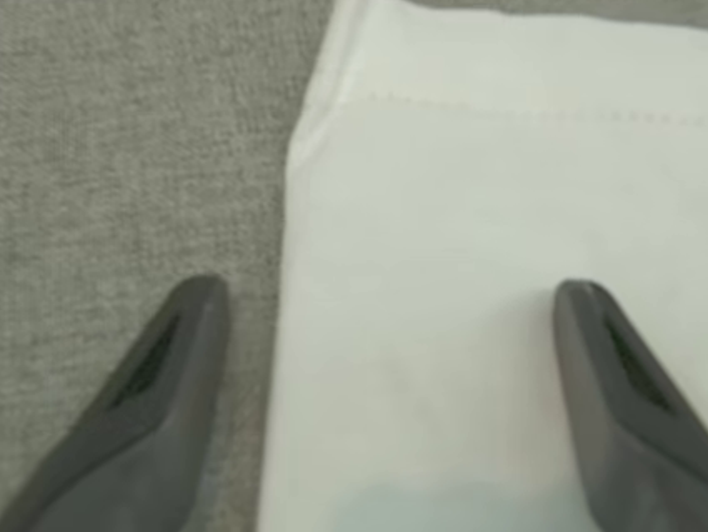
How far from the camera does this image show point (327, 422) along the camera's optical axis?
0.094 m

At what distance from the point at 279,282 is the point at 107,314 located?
0.070 feet

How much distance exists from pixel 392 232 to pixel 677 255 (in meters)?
0.038

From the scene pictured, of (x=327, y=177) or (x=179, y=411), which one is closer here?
(x=179, y=411)

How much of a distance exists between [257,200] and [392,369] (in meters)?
0.029

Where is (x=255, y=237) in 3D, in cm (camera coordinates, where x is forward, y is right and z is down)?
(10.6, -1.3, -0.4)

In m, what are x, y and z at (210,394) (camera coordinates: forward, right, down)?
(0.091, -0.016, 0.014)

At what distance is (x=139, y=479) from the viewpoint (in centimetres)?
7.7

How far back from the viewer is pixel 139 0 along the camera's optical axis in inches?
5.00

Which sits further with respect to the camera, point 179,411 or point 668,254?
point 668,254

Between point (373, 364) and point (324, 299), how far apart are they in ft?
0.035

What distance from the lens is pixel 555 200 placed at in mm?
110

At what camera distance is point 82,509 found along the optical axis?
0.072 m

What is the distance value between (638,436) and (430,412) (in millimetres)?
26

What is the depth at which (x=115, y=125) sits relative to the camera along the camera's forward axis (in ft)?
0.375

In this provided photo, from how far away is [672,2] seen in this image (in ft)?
0.408

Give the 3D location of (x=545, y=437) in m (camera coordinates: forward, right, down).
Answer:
(0.094, 0.022, 0.020)

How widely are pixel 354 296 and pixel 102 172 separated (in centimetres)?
3.9

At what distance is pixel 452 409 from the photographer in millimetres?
96

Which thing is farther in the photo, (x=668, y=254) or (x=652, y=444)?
(x=668, y=254)

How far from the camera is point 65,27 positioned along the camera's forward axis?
12.4cm
